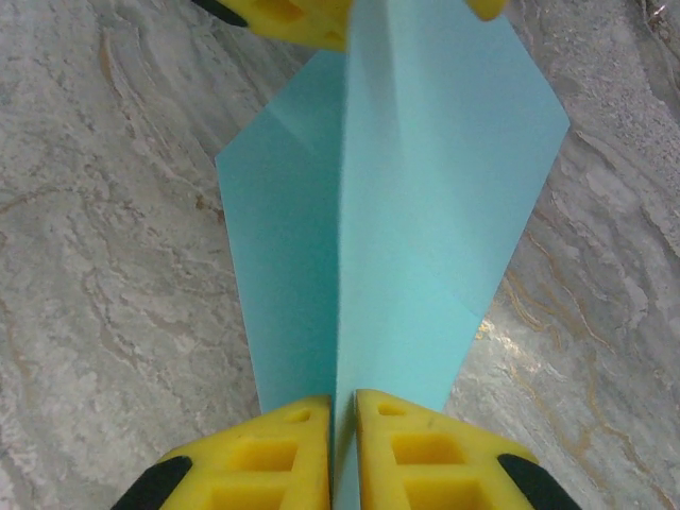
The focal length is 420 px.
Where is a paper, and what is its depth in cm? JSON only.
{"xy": [378, 196], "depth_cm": 13.5}
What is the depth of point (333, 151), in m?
0.137
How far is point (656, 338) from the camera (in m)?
0.144
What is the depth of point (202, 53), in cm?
14.1
